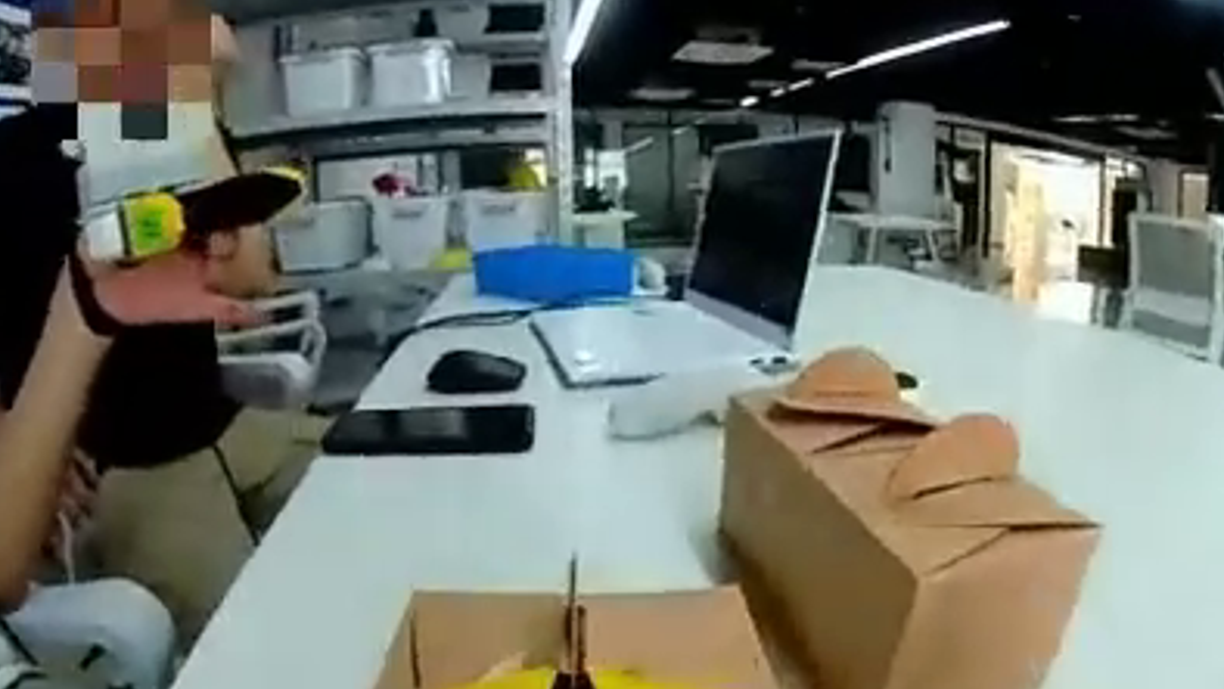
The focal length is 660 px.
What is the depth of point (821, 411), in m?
0.301
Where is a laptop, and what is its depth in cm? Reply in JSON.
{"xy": [734, 315], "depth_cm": 79.9}
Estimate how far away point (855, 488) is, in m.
0.231
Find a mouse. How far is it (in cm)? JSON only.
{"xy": [467, 373], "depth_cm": 63.1}
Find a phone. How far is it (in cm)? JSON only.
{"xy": [377, 429], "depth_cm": 50.8}
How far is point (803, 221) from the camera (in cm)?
66.5
